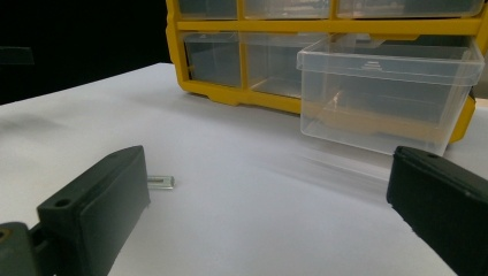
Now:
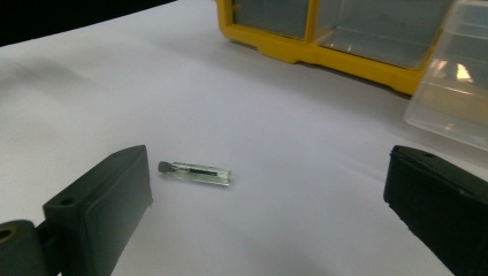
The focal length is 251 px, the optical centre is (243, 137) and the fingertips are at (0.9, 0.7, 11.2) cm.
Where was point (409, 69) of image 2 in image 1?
[315, 101]
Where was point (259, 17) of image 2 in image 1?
[211, 75]
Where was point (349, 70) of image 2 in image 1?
[275, 106]
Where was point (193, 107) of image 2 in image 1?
[153, 140]
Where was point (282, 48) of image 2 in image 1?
[226, 95]
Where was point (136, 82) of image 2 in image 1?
[107, 126]
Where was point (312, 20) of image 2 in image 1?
[245, 72]
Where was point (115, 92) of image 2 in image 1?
[89, 134]
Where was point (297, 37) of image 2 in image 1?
[237, 85]
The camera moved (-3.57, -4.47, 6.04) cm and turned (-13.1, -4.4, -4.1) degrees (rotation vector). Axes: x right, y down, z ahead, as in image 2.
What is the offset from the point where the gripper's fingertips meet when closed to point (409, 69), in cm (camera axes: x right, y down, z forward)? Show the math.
Same point in image 1: (315, 101)
Lens distortion: small
Without the rotation = (315, 101) rotated by (13.1, 4.4, 4.1) degrees = (346, 44)
Shift in x = 346 - 409 = -63 px
Pixels from centre = 346 - 243 = 103 px
Depth = (focal length * move right - pixels from centre * move ahead) / shift = (251 * (-3.57) - 103 * 6.04) / (-63) = (-896.07 - 622.12) / (-63) = -1518.19 / (-63) = 24.1 cm
Right of the camera ≈ 16.1 cm
Down from the camera ≈ -6.6 cm
Offset = (right, down, depth) - fingertips = (16.1, -6.6, 24.1) - (0.9, 0.7, 11.2) = (15.2, -7.3, 12.9) cm
Would closing now pinch that exact spot? no
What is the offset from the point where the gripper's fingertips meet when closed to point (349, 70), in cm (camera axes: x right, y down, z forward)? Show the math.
Same point in image 1: (275, 106)
Lens distortion: small
Without the rotation = (275, 106) rotated by (13.1, 4.4, 4.1) degrees = (302, 47)
Shift in x = 302 - 349 = -47 px
Pixels from centre = 302 - 243 = 59 px
Depth = (focal length * move right - pixels from centre * move ahead) / shift = (251 * (-3.57) - 59 * 6.04) / (-47) = (-896.07 - 356.36) / (-47) = -1252.43 / (-47) = 26.6 cm
Right of the camera = (x - centre x) * depth / focal length = (349 - 243) * 26.6 / 251 = 11.2 cm
Down from the camera = (y - centre y) * depth / focal length = (70 - 137) * 26.6 / 251 = -7.1 cm
Offset = (right, down, depth) - fingertips = (11.2, -7.1, 26.6) - (0.9, 0.7, 11.2) = (10.3, -7.8, 15.4) cm
Would closing now pinch that exact spot? no
